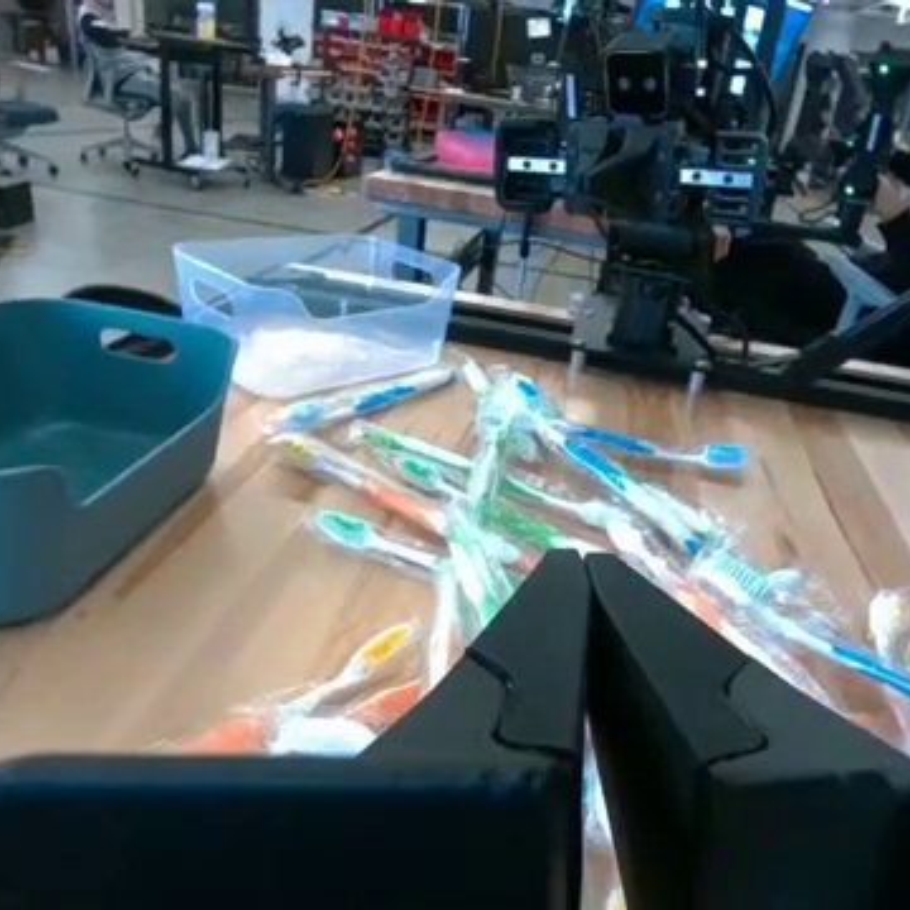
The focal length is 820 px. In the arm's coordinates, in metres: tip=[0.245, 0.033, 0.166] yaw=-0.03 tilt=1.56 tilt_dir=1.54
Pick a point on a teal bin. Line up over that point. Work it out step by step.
Teal bin: pixel (41, 476)
Going straight down, the gripper lands: below the image
Error right in the image ≈ -0.178 m
Error up in the image ≈ 0.187 m
Image right, in the arm's axes = (cos(yaw), sin(yaw)) = (cos(-0.03), sin(-0.03)) = (1.000, -0.030)
Image up, in the arm's axes = (-sin(yaw), cos(yaw)) = (0.030, 1.000)
Move = error right × image right + error up × image up = -0.178 × (1.000, -0.030) + 0.187 × (0.030, 1.000) = (-0.172, 0.192) m
Goal = tip + move = (0.245, 0.033) + (-0.172, 0.192) = (0.073, 0.225) m
Length of the move = √((-0.172)² + 0.192²) = 0.258 m
Lined up before the move (within 0.02 m)? 0.258 ≥ 0.02, so no
